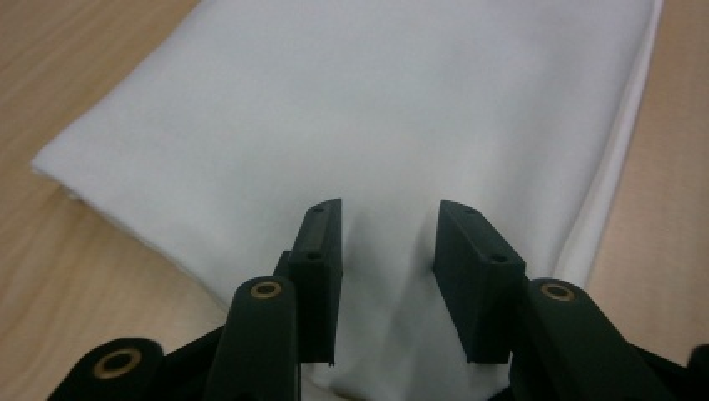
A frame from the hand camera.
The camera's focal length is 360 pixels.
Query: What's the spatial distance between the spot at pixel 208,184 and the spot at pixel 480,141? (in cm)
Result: 10
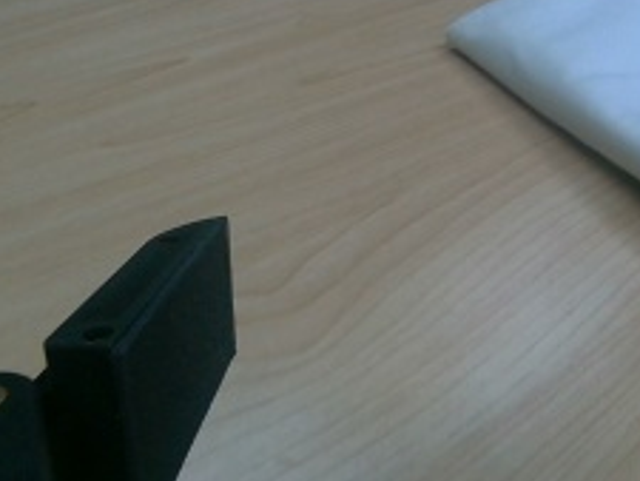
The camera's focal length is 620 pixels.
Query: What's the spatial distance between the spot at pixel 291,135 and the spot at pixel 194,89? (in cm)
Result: 6
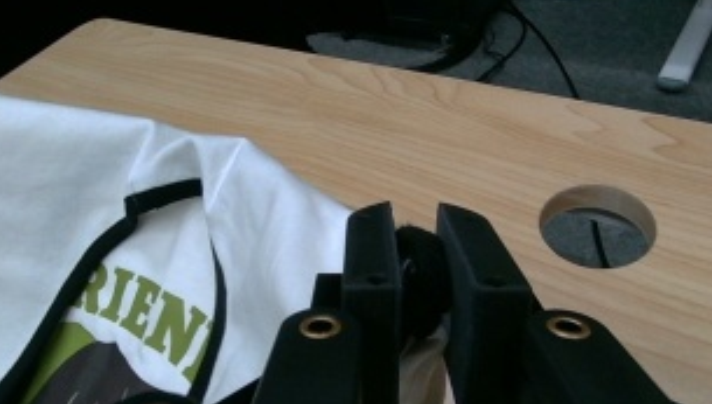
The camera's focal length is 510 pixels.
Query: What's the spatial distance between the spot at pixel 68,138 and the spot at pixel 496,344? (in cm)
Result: 21
